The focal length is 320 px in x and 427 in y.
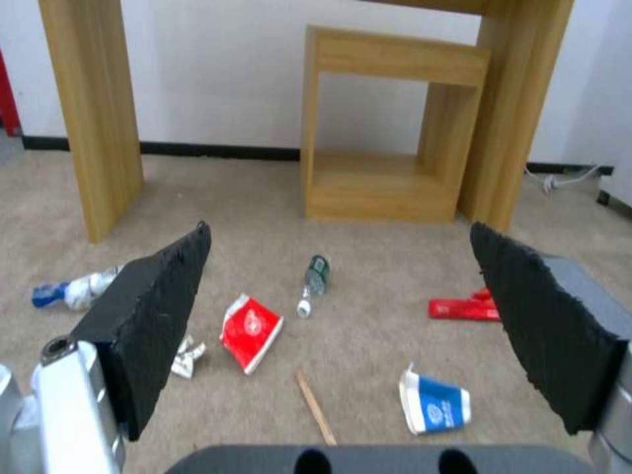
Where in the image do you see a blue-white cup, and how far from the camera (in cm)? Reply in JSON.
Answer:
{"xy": [434, 409], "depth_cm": 59.5}

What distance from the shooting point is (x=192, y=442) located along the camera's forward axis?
546 millimetres

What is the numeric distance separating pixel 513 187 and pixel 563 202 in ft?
2.239

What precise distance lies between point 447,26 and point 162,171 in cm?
136.6

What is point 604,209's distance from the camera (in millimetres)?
1469

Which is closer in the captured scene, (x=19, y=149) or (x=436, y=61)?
(x=436, y=61)

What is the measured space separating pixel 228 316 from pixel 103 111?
67.7cm

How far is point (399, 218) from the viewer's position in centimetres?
119.2

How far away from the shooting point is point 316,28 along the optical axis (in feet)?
3.319

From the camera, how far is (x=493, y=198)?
3.641 feet

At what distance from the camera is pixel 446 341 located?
2.515 ft

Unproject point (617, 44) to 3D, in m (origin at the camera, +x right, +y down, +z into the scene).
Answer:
(1.464, -0.704, 1.539)

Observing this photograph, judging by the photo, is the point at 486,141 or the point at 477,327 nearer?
the point at 477,327

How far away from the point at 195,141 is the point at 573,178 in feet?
6.490

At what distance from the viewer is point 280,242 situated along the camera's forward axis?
3.341ft

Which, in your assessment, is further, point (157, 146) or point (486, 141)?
point (157, 146)

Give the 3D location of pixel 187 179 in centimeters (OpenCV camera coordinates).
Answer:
(-53.5, -17.6, 130.1)

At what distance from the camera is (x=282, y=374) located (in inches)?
26.06
